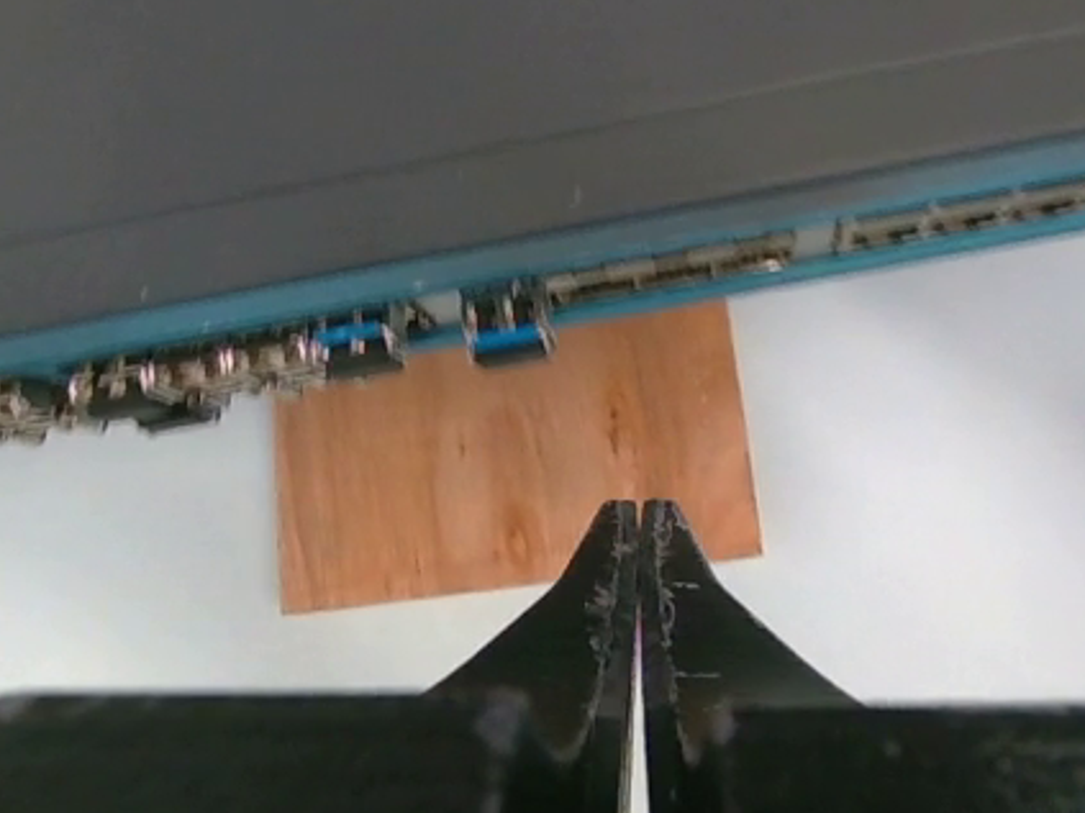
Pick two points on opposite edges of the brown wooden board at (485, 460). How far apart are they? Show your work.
True span: about 22.1 cm
Opposite edges: (278, 487), (743, 428)
Span in pixels = sqrt((743 - 278)^2 + (487 - 428)^2) = 469 px
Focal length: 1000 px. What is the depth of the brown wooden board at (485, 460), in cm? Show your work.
Distance from the camera = focal length * true span / span in pixels = 1000 * 22.1 / 469 = 47.1 cm
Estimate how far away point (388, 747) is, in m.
0.033
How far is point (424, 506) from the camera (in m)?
0.463
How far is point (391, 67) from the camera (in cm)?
16.6
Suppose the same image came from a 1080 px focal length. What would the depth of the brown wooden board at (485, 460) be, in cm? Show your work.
Distance from the camera = focal length * true span / span in pixels = 1080 * 22.1 / 469 = 50.9 cm
